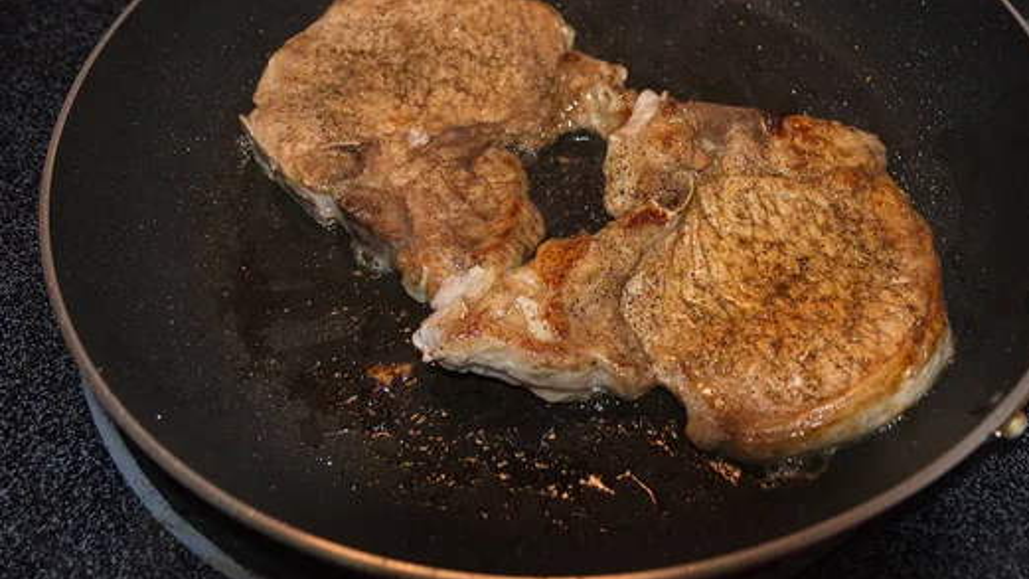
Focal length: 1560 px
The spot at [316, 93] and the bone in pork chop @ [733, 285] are 0.15 m apart.
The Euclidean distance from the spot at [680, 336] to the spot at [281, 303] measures 0.12 m.
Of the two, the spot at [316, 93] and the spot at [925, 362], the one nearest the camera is the spot at [925, 362].
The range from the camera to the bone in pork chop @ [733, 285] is 0.44 m.
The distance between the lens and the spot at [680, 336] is 0.43 m.
